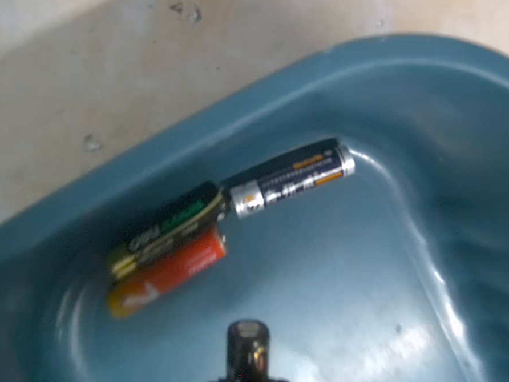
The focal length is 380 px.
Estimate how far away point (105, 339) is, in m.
0.135
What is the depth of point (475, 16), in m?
0.141
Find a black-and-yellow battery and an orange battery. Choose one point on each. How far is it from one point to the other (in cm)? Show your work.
Black-and-yellow battery: pixel (188, 215), depth: about 12.8 cm
Orange battery: pixel (146, 284), depth: about 12.7 cm
Offset across the image: about 2.5 cm
Depth offset = 12.8 - 12.7 = 0.1 cm
Straight-line distance = sqrt(offset across the image^2 + depth offset^2) = sqrt(2.5^2 + 0.1^2) = 2.5 cm
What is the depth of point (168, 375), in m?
0.138
